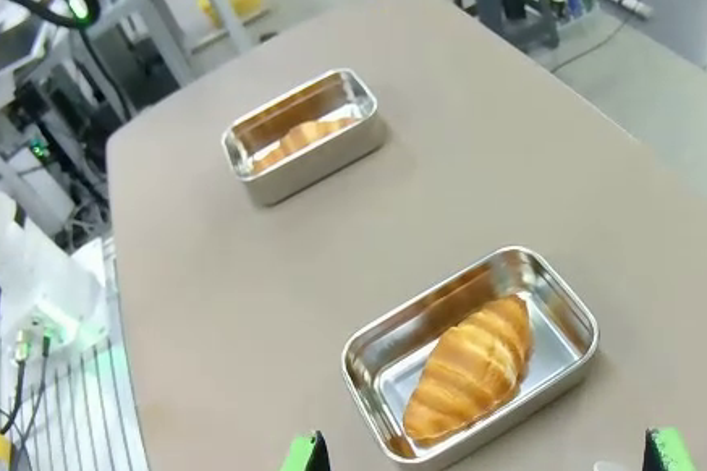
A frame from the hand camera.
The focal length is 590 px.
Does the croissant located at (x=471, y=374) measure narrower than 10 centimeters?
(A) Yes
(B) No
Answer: A
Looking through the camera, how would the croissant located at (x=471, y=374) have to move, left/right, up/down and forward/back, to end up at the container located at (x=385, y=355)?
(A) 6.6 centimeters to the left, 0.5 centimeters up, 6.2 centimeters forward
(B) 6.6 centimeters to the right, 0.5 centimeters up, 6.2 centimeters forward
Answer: A
